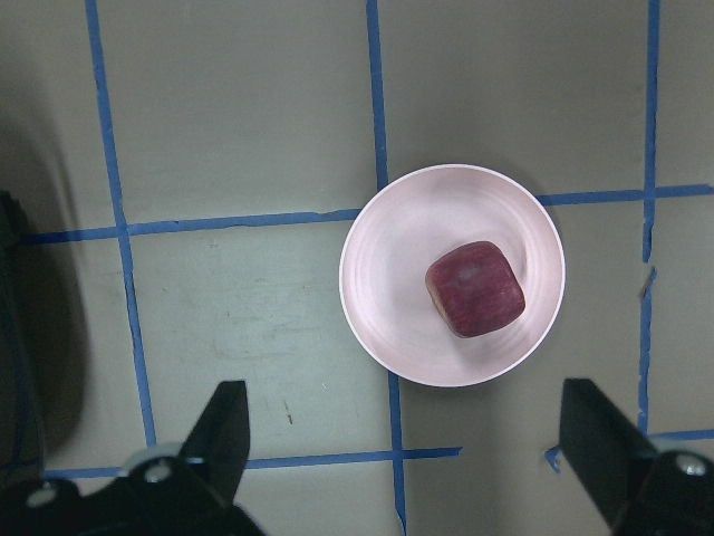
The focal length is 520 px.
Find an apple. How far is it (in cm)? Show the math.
Position in the image: (474, 287)
Endpoints: (454, 249), (495, 331)
Apparent size = √((495 - 454)² + (331 - 249)²) = 92 px
Actual size ≈ 7.3 cm
Distance = focal length × actual size / apparent size = 520 × 7.3 / 92 = 41.3 cm
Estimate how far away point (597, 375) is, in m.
0.496
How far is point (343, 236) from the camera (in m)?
0.473
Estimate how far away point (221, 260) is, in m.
0.476
